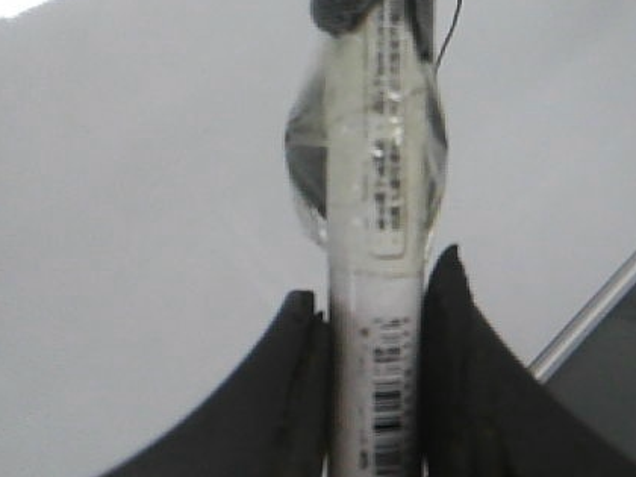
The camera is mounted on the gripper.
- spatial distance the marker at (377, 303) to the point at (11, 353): 25.6 centimetres
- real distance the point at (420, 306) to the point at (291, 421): 3.6 centimetres
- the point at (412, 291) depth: 11.3 centimetres
